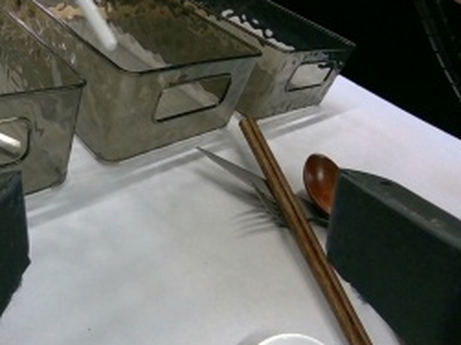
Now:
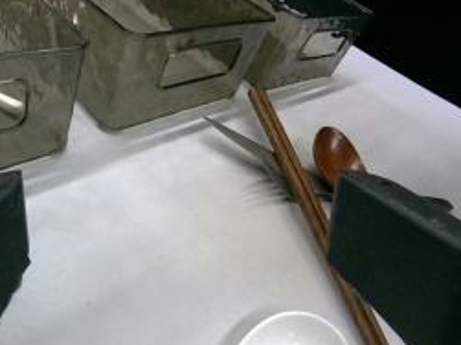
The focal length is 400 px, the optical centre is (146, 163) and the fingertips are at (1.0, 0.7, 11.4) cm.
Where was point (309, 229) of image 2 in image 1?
[301, 254]
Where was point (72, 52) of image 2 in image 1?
[71, 90]
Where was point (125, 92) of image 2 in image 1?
[121, 126]
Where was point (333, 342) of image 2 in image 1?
out of view
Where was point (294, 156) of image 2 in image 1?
[285, 183]
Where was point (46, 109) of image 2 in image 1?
[46, 144]
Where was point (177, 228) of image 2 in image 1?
[174, 255]
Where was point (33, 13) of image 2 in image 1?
[34, 55]
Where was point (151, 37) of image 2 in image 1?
[144, 74]
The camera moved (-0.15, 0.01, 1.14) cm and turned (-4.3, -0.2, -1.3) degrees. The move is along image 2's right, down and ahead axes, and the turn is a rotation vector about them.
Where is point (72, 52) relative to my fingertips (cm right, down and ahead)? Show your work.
Same point in image 1: (71, 90)
Lens distortion: small
Without the rotation = (71, 90) rotated by (4.3, 0.2, 1.3) degrees = (73, 57)
Shift in y = 57 − 52 = 5 px, too small to triangulate
Estimated depth ≈ 20.2 cm
Right of the camera = (x − centre x) × depth / focal length = (72 − 146) × 20.2 / 400 = -3.7 cm
Down from the camera = (y − centre y) × depth / focal length = (52 − 163) × 20.2 / 400 = -5.6 cm
From the fingertips = (right, down, depth) − fingertips = (-3.7, -5.6, 20.2) − (1.0, 0.7, 11.4) = (-4.7, -6.3, 8.8) cm
If I closed now, would that point be between the fingertips? no
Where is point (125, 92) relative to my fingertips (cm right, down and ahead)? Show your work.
Same point in image 1: (121, 126)
Lens distortion: small
Without the rotation = (121, 126) rotated by (4.3, 0.2, 1.3) degrees = (123, 95)
Shift in y = 95 − 92 = 3 px, too small to triangulate
Estimated depth ≈ 25.9 cm
Right of the camera = (x − centre x) × depth / focal length = (125 − 146) × 25.9 / 400 = -1.4 cm
Down from the camera = (y − centre y) × depth / focal length = (92 − 163) × 25.9 / 400 = -4.6 cm
From the fingertips = (right, down, depth) − fingertips = (-1.4, -4.6, 25.9) − (1.0, 0.7, 11.4) = (-2.4, -5.3, 14.5) cm
If I closed now, would that point be between the fingertips? no
